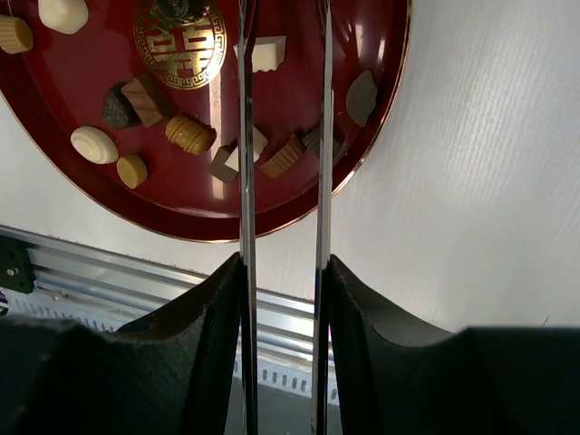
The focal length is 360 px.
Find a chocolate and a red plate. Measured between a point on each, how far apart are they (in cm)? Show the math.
Chocolate: pixel (141, 91), depth ~ 25.2 cm
Red plate: pixel (55, 85), depth ~ 28.2 cm
Gap in the image plane ~ 8.4 cm
Depth gap = 28.2 - 25.2 = 3.0 cm
Straight-line distance = sqrt(gap in the image plane**2 + depth gap**2) = sqrt(8.4**2 + 3.0**2) = 8.9 cm
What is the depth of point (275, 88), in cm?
24.2
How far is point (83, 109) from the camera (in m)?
0.29
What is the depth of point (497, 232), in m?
0.25
